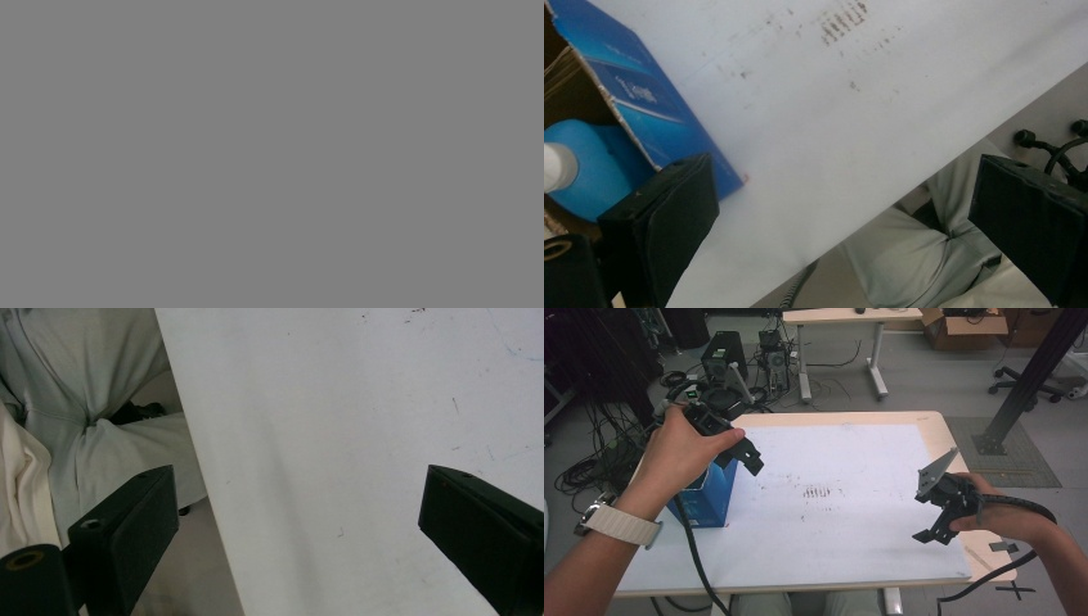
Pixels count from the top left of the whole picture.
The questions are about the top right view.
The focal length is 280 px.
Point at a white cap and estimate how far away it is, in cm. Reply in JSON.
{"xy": [557, 167], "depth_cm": 17.9}
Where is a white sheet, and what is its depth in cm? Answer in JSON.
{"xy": [814, 116], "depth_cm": 37.1}
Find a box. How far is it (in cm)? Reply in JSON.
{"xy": [640, 102], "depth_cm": 24.5}
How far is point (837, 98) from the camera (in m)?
0.371
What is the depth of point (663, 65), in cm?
36.2
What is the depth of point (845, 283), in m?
1.046
